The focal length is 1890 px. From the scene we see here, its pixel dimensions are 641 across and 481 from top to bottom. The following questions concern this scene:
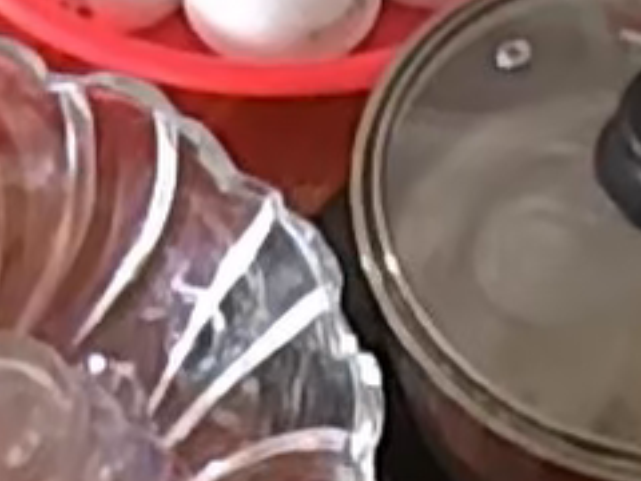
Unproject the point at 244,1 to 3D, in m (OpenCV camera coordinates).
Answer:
(-0.024, -0.075, 0.591)

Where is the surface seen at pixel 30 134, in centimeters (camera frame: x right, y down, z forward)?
(-7.7, -2.8, 50.3)

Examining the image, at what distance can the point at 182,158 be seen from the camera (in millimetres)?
492

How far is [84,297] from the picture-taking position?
0.51 m

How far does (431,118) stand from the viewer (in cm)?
57.7

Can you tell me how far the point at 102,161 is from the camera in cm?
50.1

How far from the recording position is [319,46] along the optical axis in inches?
23.75

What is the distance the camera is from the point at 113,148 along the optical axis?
500mm

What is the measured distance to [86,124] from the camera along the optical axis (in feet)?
1.65

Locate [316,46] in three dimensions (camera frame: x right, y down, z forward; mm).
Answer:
(-1, -62, 603)

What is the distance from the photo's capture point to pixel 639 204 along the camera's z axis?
0.47 meters

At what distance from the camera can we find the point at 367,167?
1.611ft
